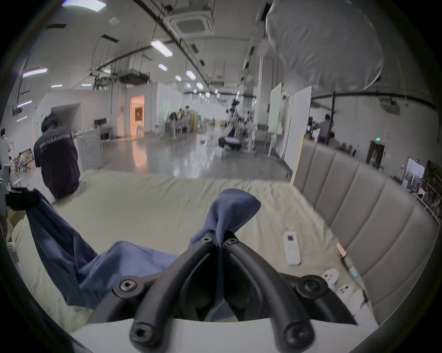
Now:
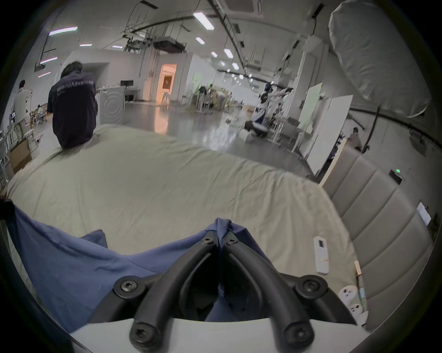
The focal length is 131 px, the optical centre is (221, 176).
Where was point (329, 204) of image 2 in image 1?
[301, 198]
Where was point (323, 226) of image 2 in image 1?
[292, 222]
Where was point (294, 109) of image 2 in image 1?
[262, 114]
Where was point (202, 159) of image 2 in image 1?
[175, 189]
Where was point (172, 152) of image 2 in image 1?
[149, 189]
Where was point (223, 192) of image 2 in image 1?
[193, 214]
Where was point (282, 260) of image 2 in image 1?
hidden
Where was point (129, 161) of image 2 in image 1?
[115, 203]
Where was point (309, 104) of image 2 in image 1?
[274, 106]
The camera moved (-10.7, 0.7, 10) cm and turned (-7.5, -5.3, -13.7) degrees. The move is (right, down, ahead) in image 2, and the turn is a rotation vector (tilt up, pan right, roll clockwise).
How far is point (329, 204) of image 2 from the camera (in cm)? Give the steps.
In image 1: (301, 198)
Lens distortion: too large to triangulate
Depth by eye ≈ 56.9 cm
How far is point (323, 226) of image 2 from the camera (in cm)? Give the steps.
In image 1: (292, 222)
Lens distortion: too large to triangulate
Depth by eye ≈ 42.3 cm
